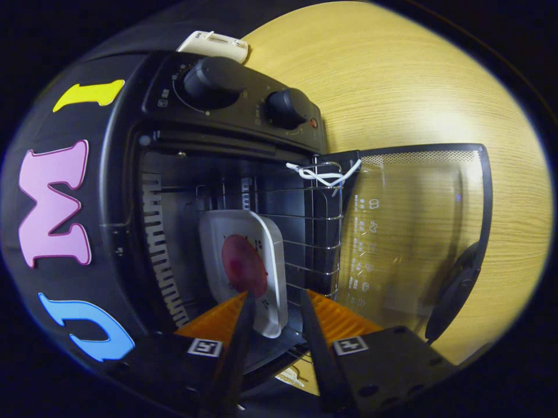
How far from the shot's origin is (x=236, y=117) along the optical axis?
9.0 centimetres

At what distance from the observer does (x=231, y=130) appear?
0.091m

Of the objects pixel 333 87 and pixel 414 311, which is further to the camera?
pixel 333 87

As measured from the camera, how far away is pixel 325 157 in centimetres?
14.6

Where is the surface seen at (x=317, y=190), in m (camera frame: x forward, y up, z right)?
(0.142, 0.017, 0.030)

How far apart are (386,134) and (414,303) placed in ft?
0.594

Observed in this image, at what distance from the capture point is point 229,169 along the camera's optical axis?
14.1cm

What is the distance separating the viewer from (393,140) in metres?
0.140

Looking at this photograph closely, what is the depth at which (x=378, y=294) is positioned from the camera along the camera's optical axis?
0.451 ft

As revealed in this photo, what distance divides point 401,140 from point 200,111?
16.3cm

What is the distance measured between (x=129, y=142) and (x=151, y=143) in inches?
0.55

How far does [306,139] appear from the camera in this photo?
0.135 meters

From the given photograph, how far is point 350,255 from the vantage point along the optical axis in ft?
0.534

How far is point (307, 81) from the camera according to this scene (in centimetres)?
20.6

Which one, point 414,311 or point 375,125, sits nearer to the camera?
point 414,311

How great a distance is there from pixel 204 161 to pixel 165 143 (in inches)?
1.42

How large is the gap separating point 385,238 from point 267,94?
0.159 m

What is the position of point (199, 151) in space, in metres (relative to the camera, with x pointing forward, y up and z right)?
(0.088, 0.035, -0.042)

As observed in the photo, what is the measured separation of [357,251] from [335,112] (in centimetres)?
17.5

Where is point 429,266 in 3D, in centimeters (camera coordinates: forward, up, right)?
(11.0, -5.4, 12.5)
